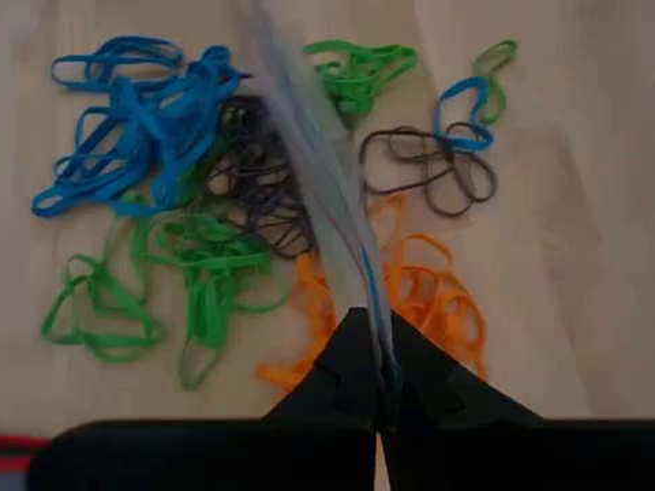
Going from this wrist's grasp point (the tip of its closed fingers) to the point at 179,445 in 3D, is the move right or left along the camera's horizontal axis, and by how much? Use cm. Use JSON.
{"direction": "left", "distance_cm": 2.5}

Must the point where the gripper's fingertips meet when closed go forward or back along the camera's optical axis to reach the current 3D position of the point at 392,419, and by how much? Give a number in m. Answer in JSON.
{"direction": "back", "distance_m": 0.025}

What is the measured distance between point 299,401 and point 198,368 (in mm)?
206

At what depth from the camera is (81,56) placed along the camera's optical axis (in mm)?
294

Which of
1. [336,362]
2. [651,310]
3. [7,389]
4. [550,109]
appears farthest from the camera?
[550,109]

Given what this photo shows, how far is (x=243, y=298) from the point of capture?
0.263 m

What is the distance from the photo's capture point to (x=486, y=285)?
273 mm

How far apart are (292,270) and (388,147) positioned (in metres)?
0.106

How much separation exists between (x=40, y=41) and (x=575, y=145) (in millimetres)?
381

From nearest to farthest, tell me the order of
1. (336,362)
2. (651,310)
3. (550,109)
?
(336,362) → (651,310) → (550,109)

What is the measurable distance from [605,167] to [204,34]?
29.8 cm

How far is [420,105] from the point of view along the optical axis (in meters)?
0.309

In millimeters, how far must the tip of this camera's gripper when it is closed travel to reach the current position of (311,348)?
150

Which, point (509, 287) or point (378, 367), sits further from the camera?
point (509, 287)

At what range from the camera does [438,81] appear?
0.316 meters

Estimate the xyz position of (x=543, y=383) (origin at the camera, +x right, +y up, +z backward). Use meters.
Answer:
(0.128, -0.082, -0.257)

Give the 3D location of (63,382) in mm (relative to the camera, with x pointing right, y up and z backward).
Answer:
(-146, -76, -245)

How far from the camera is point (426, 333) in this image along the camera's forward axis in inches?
10.03

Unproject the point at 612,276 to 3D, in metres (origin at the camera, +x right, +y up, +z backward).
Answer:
(0.184, -0.020, -0.279)

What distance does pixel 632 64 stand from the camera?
33.0cm

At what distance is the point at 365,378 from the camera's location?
0.228ft

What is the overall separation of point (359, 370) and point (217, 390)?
198 millimetres

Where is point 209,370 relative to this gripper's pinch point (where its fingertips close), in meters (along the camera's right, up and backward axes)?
(-0.080, -0.050, -0.142)

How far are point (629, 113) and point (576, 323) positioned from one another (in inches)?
6.57

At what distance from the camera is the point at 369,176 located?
0.291 meters

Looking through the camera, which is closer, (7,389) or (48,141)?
(7,389)

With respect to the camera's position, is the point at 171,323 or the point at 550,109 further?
the point at 550,109
